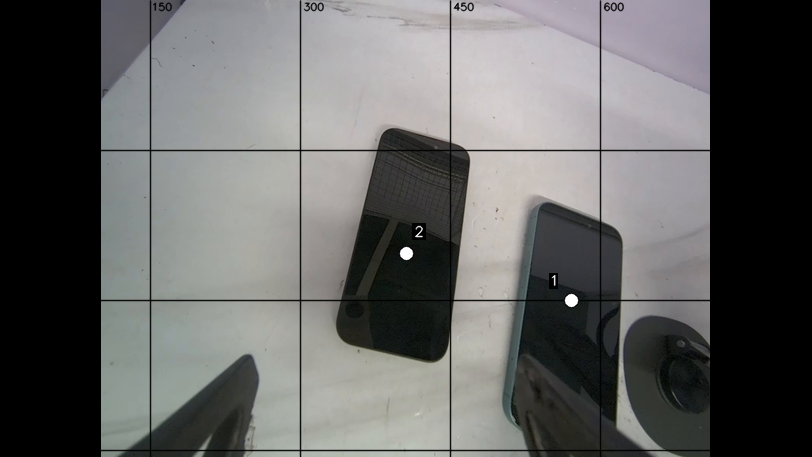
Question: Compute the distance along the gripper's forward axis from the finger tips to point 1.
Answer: About 3.1 in.

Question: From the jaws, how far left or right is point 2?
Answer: 0.5 in to the right, roughly.

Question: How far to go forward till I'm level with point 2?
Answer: Estimated 3.5 in.

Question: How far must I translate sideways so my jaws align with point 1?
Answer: About 5.2 in to the right.

